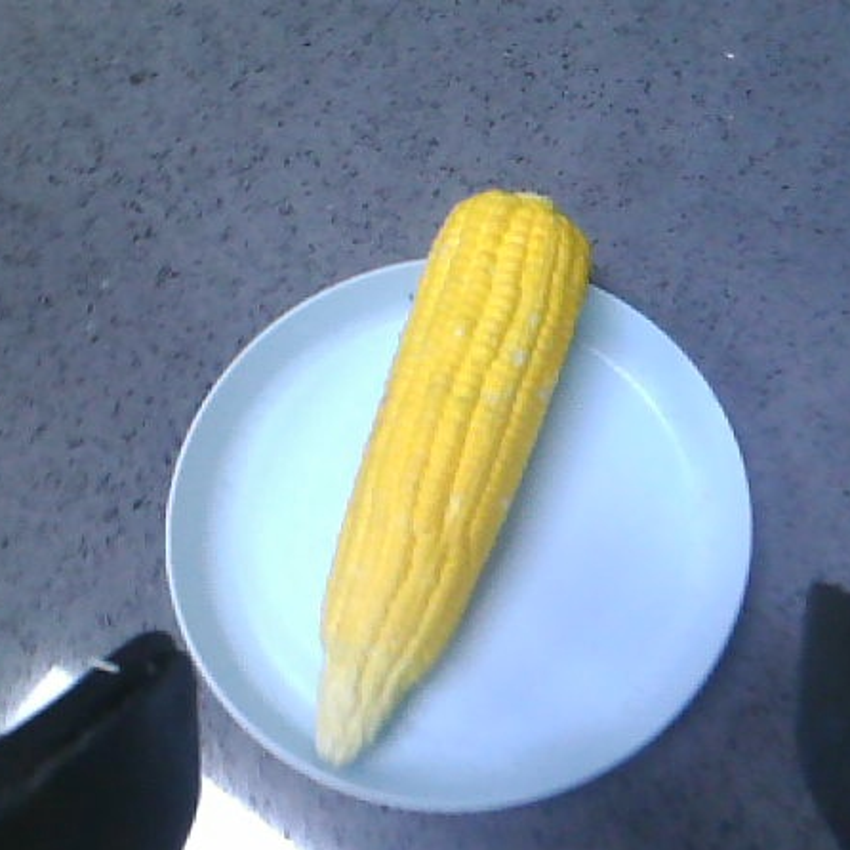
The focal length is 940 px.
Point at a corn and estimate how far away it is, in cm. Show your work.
Pixel: (488, 328)
Edge pixels: (342, 762), (535, 196)
Size in the image = √((535 - 342)² + (762 - 196)²) = 598 px
Actual size ≈ 17.8 cm
Distance from the camera = focal length · actual size / size in the image = 940 · 17.8 / 598 = 28.0 cm
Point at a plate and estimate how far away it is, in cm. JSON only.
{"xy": [595, 629], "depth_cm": 29.9}
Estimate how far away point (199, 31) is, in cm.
39.0
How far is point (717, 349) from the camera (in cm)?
33.8
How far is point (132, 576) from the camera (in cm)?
31.1
